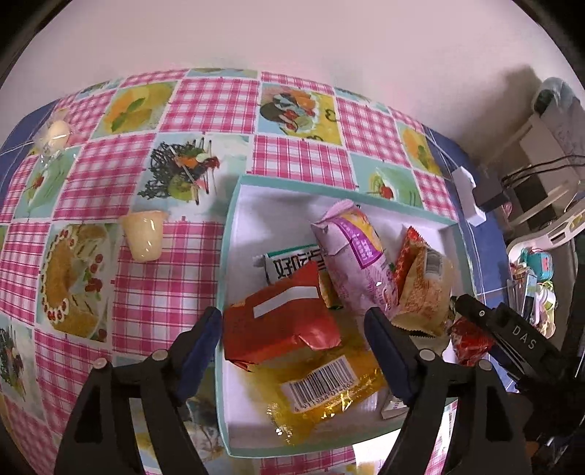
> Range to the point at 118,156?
19.1 cm
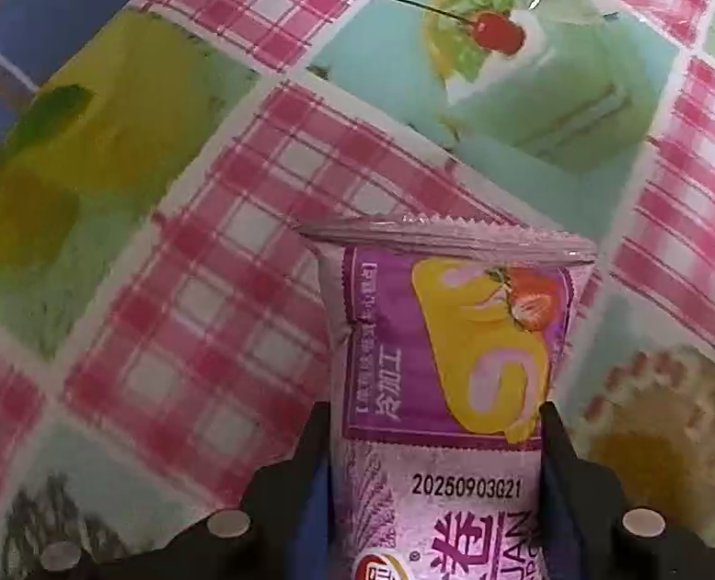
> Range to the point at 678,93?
19.3 cm
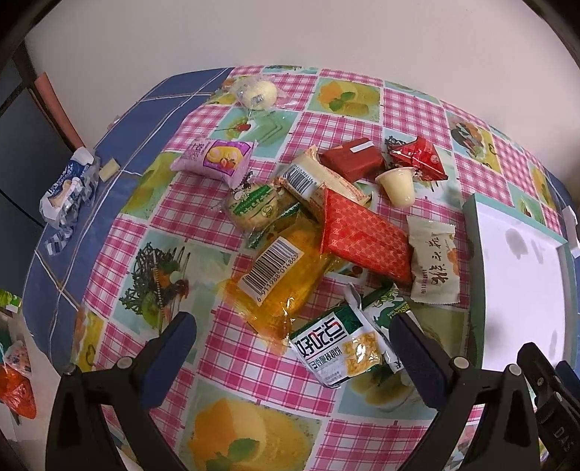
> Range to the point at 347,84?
34.6 cm
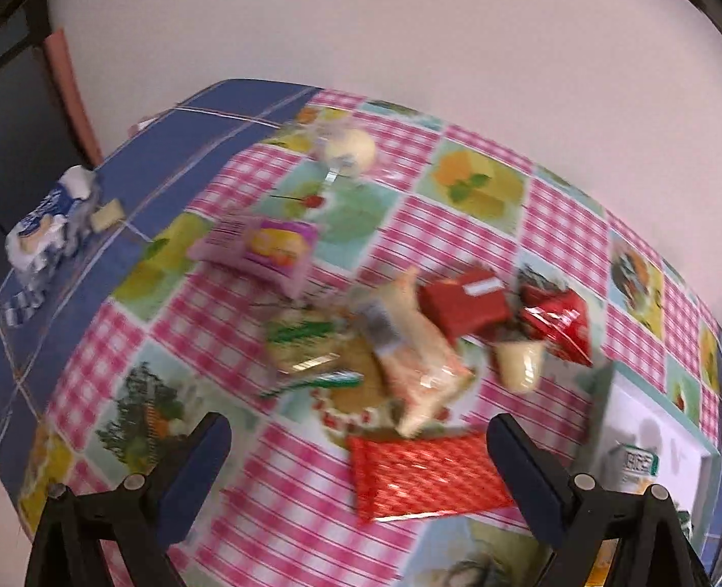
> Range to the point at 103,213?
26.3 cm
